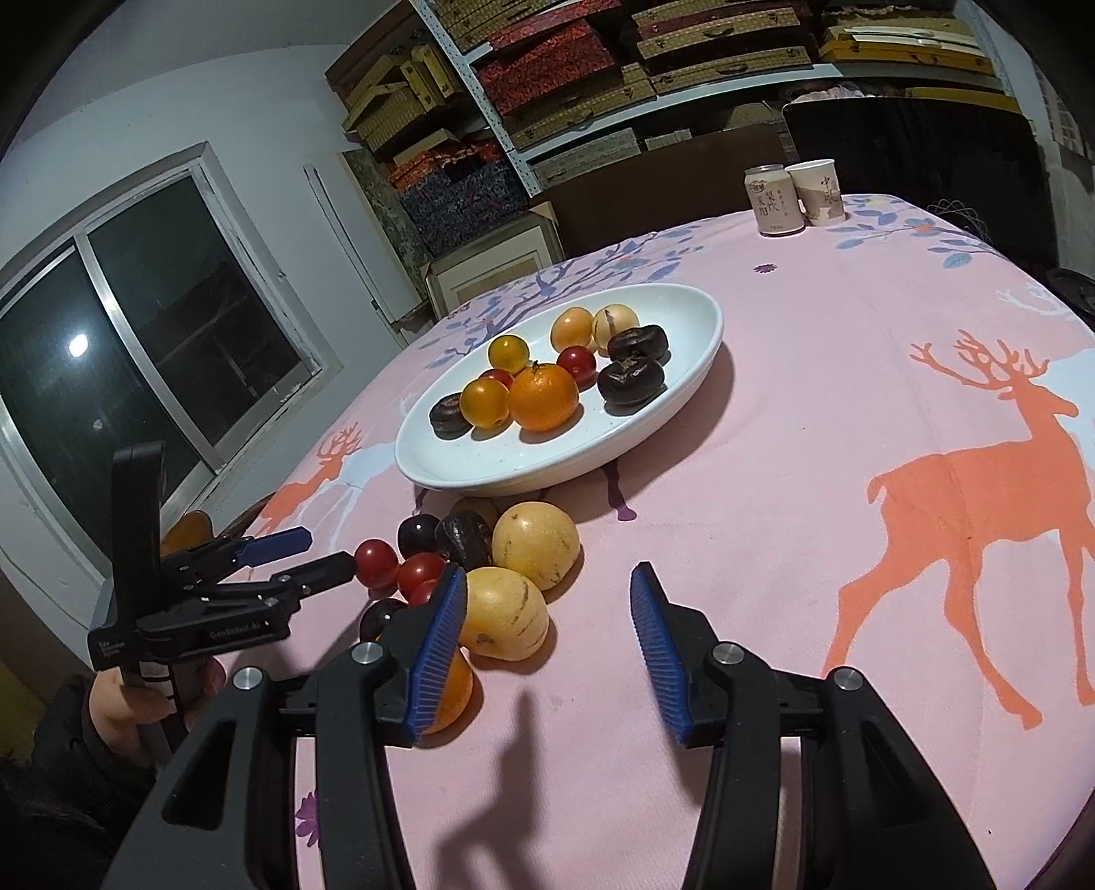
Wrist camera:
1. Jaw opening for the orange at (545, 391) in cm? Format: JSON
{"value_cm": 4.4}
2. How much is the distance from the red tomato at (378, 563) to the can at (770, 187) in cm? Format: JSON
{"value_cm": 55.9}
